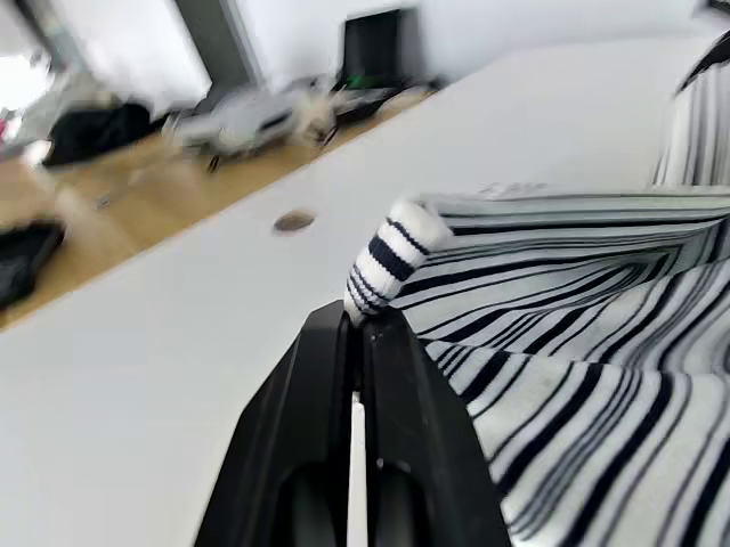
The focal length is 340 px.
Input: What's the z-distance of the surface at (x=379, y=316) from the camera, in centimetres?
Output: 7.9
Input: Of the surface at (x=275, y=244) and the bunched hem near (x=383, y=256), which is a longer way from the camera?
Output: surface at (x=275, y=244)
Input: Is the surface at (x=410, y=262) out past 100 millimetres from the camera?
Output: nope
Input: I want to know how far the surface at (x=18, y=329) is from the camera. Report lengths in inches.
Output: 14.4
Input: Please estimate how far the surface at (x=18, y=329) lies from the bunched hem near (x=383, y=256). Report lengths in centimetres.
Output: 48.0
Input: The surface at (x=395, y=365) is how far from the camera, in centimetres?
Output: 6.5
